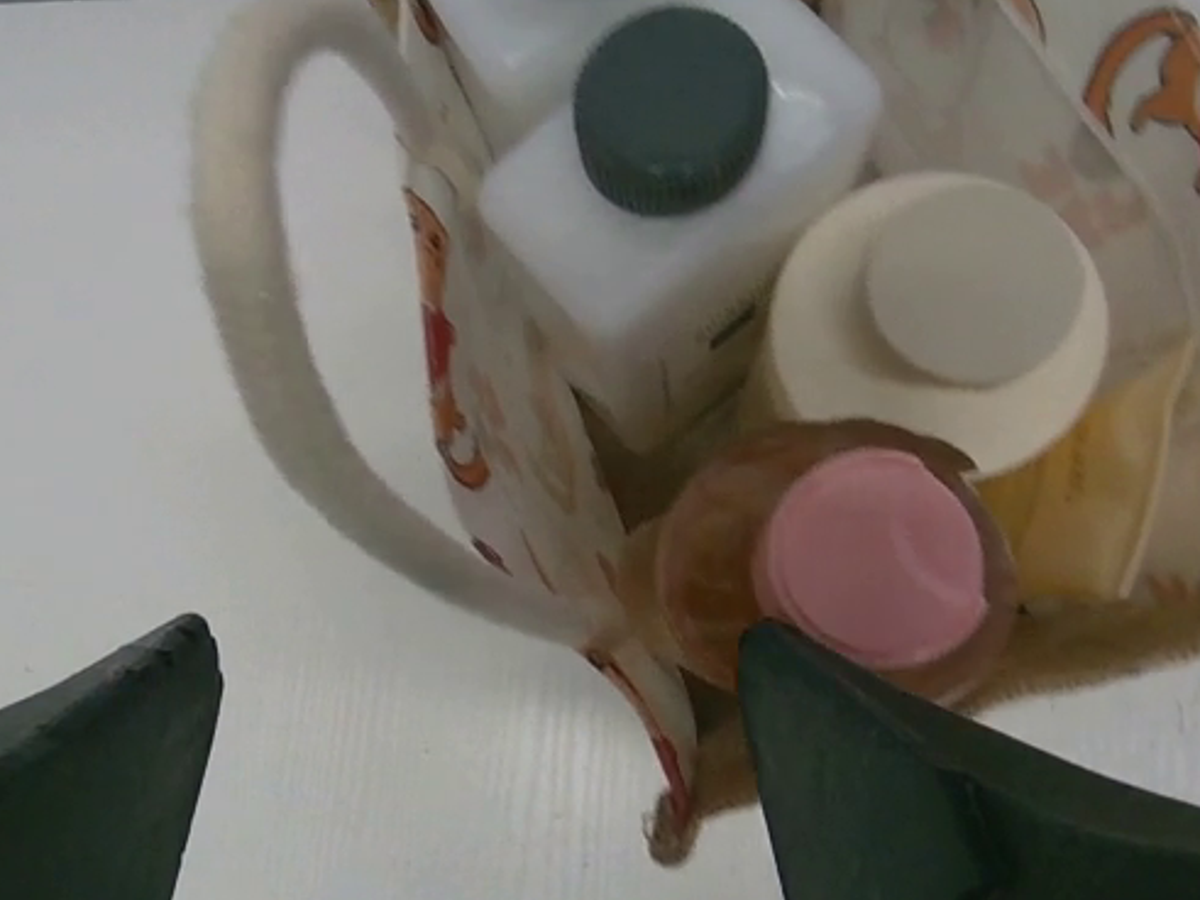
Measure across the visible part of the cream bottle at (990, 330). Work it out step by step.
Real size ≈ 6.7 cm
Edges: (778, 283), (1105, 356)
Apparent size = √((1105 − 778)² + (356 − 283)²) = 335 px
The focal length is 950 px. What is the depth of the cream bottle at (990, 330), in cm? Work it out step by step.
Distance from the camera = focal length × real size ÷ apparent size = 950 × 6.7 ÷ 335 = 19.0 cm
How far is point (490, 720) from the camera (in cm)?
34.5
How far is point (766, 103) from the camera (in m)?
0.168
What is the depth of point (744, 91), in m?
0.166
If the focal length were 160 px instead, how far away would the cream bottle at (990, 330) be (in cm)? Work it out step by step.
Distance from the camera = focal length × real size ÷ apparent size = 160 × 6.7 ÷ 335 = 3.2 cm
